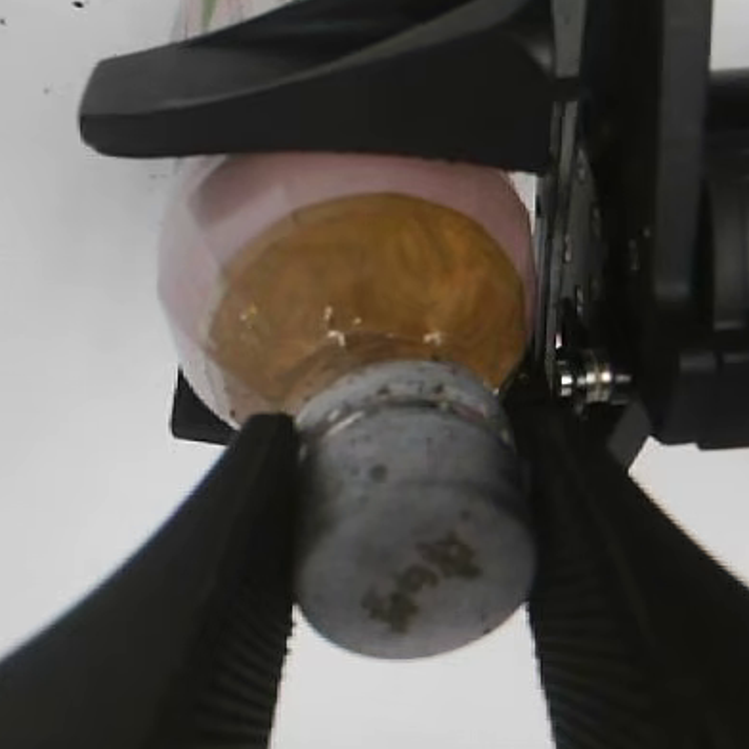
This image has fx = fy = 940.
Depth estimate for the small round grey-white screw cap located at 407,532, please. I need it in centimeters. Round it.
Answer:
10 cm or so.
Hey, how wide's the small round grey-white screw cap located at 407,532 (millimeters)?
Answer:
The small round grey-white screw cap located at 407,532: about 25 mm.
